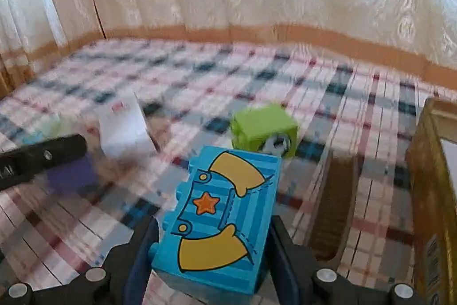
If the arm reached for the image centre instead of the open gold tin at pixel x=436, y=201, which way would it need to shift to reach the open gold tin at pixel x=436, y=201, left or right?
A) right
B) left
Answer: A
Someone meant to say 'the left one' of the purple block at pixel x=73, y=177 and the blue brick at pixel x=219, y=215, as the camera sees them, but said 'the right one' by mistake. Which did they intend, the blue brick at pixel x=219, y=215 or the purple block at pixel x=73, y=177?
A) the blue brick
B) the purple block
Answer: B
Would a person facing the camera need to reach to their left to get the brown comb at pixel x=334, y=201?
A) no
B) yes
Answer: B
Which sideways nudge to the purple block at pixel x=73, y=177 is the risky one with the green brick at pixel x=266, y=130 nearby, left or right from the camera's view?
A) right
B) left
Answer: A
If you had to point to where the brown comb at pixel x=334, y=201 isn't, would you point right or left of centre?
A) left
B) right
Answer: A
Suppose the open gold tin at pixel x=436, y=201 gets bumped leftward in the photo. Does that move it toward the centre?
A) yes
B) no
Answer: A
